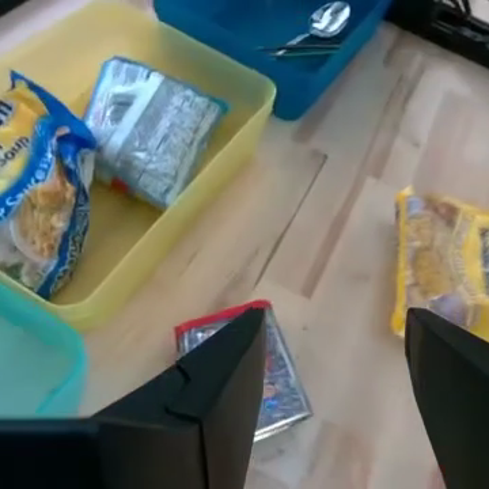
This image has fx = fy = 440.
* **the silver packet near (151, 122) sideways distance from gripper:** 5 inches left
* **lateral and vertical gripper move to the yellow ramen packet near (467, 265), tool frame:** 5 inches right and 3 inches down
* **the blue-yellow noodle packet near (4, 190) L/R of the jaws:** left
